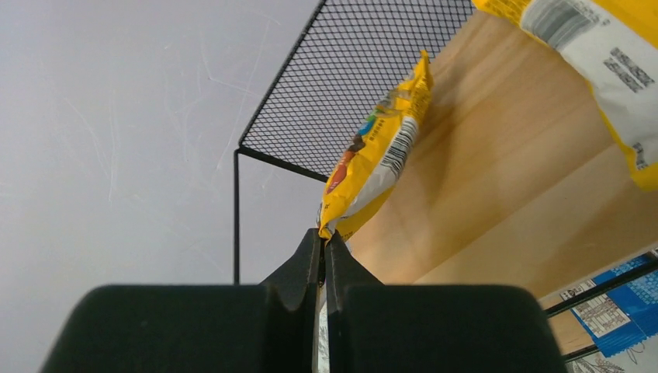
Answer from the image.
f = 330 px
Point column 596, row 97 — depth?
Approximately 0.109 m.
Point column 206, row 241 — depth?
Approximately 0.447 m.
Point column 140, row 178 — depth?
Approximately 0.377 m.
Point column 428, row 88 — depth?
Approximately 0.177 m.
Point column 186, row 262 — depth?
Approximately 0.448 m.
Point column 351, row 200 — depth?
Approximately 0.136 m.
